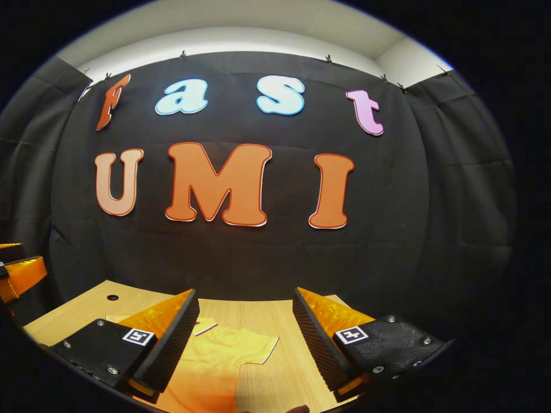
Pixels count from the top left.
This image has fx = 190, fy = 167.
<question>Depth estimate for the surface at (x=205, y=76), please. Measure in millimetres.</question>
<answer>498</answer>
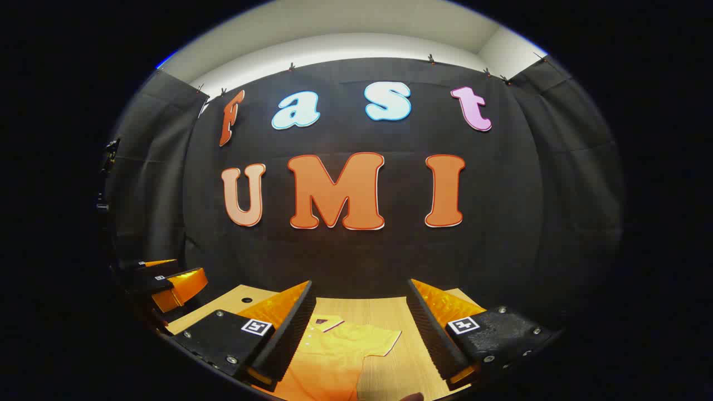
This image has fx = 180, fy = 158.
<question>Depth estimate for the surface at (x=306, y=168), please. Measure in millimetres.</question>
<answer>601</answer>
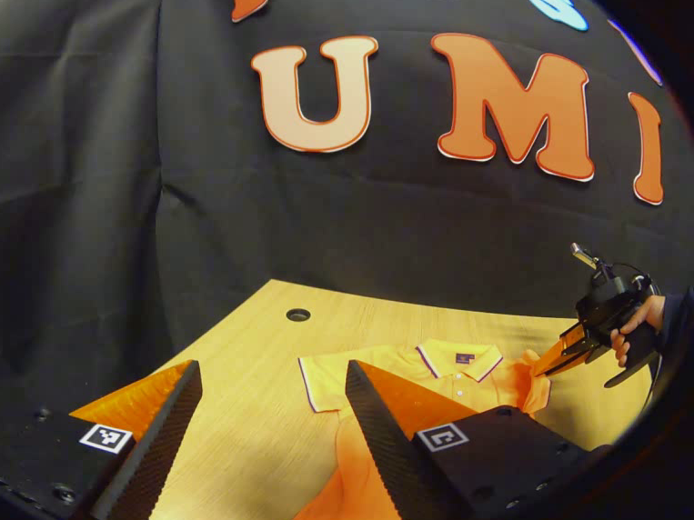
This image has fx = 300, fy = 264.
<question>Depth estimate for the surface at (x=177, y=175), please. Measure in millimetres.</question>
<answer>621</answer>
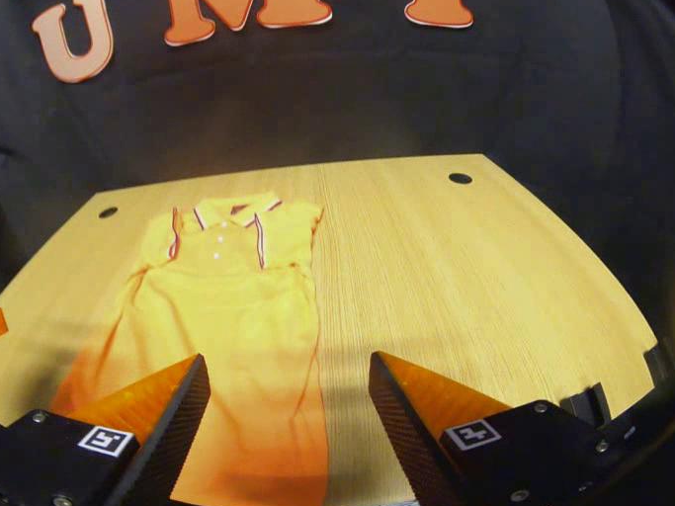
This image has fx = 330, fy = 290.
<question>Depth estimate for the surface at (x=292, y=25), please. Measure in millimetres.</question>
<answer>465</answer>
